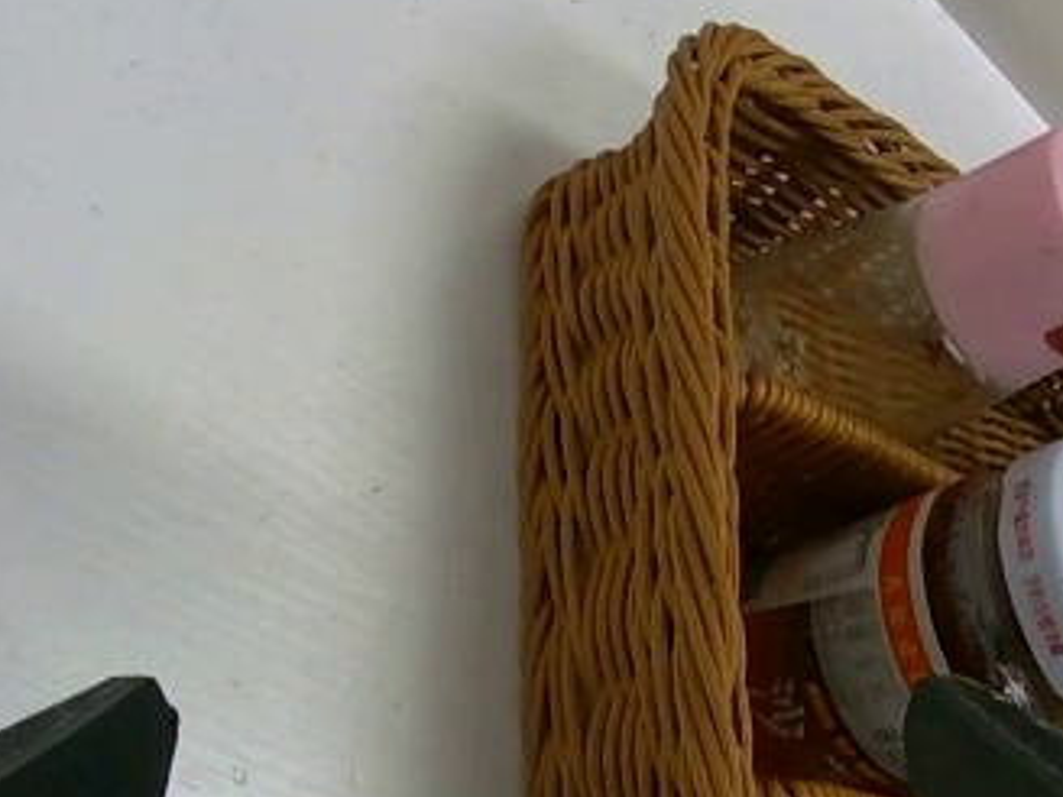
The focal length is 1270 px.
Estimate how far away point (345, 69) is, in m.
0.296
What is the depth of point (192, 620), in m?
0.229
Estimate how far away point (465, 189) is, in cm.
30.9
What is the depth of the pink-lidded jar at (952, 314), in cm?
27.5
